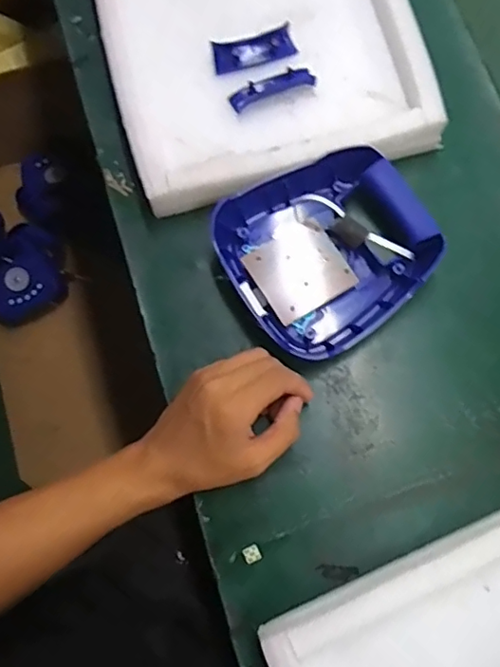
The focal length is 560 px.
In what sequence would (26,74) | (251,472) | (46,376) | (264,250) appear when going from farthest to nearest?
(46,376) > (26,74) > (264,250) > (251,472)

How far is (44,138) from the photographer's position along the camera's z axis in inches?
51.11

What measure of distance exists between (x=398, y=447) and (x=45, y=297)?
0.985 m

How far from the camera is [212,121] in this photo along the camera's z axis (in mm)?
538

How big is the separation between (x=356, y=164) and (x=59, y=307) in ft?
3.121

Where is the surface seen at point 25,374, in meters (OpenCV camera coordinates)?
(-0.511, 0.093, 1.289)

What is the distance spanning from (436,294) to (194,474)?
0.924 feet

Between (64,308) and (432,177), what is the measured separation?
38.26 inches

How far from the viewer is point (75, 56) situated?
599 millimetres

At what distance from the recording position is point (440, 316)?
52.4 cm

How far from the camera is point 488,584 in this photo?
42.8 centimetres

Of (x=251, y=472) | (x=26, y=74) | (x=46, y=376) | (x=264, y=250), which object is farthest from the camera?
(x=46, y=376)

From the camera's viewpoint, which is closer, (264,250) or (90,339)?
(264,250)

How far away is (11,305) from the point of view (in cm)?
121.2

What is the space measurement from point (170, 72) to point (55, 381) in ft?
3.064

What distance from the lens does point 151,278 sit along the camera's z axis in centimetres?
53.1

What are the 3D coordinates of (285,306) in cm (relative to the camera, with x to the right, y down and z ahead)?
(3.1, -2.3, 49.4)

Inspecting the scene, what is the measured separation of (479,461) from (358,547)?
0.427 ft

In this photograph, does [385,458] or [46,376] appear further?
[46,376]

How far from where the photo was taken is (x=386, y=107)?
1.754 feet

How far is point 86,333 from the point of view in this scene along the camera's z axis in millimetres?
1336

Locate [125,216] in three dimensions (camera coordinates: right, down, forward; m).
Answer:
(-0.120, -0.112, 0.549)
